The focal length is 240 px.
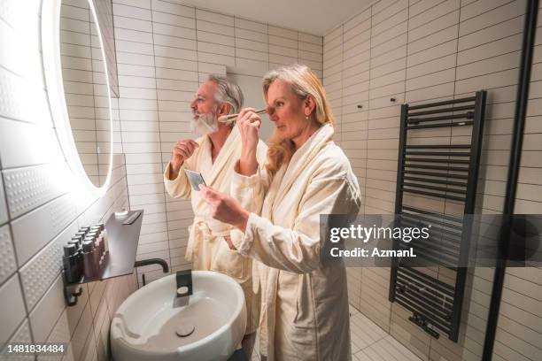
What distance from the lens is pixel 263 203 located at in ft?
3.34

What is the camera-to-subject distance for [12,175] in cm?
39

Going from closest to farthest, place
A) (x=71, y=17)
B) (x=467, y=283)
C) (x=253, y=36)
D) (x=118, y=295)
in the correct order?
1. (x=71, y=17)
2. (x=118, y=295)
3. (x=467, y=283)
4. (x=253, y=36)

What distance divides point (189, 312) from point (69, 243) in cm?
69

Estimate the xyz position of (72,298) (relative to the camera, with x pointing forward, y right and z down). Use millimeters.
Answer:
(557, -465, 277)

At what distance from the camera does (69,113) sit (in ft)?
2.03

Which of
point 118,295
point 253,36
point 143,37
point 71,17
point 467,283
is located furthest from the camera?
point 253,36

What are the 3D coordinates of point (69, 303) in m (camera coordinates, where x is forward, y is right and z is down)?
(0.55, -0.46, 0.28)

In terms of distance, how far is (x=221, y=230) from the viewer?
50.4 inches

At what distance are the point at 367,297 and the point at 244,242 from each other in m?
1.78

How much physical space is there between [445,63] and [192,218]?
203 cm

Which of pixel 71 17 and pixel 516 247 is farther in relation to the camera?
pixel 516 247

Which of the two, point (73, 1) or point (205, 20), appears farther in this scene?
point (205, 20)

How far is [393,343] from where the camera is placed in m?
1.79

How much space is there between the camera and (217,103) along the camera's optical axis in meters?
1.38

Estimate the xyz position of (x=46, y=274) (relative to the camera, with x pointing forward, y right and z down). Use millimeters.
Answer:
(474, -448, 188)

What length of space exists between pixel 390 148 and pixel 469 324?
3.82 feet

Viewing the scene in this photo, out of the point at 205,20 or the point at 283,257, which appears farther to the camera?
the point at 205,20

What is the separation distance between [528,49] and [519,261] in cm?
98

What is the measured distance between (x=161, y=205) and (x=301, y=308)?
140 cm

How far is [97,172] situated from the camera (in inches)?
33.1

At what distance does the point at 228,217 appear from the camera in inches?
31.0

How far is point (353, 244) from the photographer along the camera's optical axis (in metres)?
1.80
